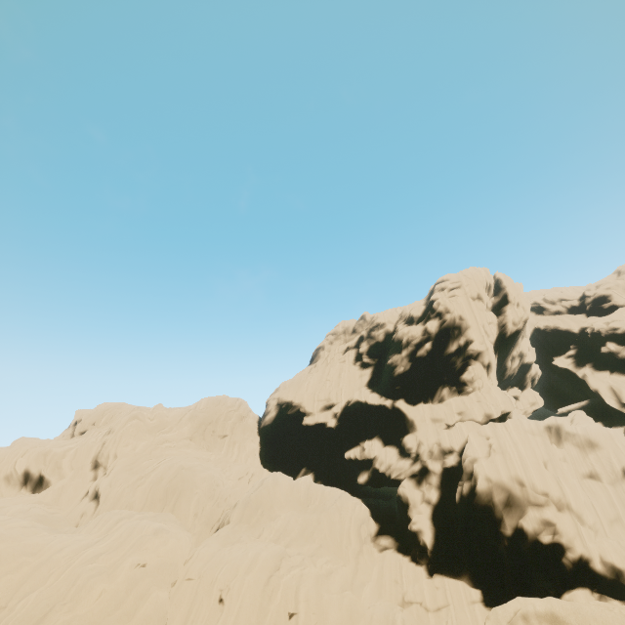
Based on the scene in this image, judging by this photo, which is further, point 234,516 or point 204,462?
point 204,462

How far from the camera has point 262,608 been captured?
60.5 feet

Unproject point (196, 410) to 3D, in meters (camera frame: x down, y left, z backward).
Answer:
(14.36, 16.93, -45.72)

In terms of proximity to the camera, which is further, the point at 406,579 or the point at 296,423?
the point at 296,423

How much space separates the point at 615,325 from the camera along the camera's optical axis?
41.7 metres

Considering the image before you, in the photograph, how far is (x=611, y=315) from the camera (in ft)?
147

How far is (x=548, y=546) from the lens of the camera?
24625 mm

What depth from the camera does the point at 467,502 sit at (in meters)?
26.7

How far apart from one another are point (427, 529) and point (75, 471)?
35822 millimetres

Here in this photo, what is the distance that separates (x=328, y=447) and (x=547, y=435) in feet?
80.0

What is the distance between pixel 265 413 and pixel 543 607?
45.4 metres

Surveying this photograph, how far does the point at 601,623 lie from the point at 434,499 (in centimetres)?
2543

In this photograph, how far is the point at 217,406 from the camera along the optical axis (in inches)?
1997

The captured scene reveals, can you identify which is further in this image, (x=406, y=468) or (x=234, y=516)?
(x=406, y=468)

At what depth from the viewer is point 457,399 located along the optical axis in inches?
1362

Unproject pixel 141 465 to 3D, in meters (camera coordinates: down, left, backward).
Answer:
(15.79, 17.70, -32.28)

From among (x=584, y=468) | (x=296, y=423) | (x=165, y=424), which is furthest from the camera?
(x=296, y=423)

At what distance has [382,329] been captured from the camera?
1940 inches

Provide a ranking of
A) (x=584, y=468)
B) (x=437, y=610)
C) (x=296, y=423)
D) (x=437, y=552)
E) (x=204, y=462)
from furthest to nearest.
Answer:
(x=296, y=423) → (x=204, y=462) → (x=584, y=468) → (x=437, y=552) → (x=437, y=610)

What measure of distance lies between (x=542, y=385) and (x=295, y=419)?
4054 centimetres

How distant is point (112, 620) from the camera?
16109 mm

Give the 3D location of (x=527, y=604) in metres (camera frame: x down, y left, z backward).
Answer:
(6.75, -4.98, -7.23)

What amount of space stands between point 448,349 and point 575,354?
955 inches
